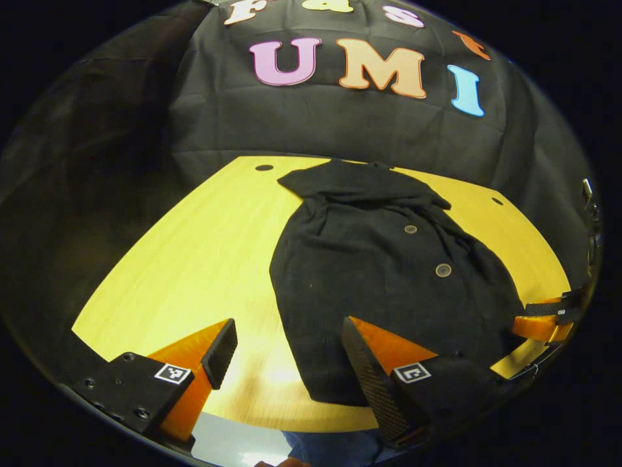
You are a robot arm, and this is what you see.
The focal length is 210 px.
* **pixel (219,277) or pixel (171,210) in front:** Pixel (219,277).
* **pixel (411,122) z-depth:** 0.61 m.
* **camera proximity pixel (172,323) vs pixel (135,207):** Pixel (172,323).
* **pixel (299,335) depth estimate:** 0.16 m.
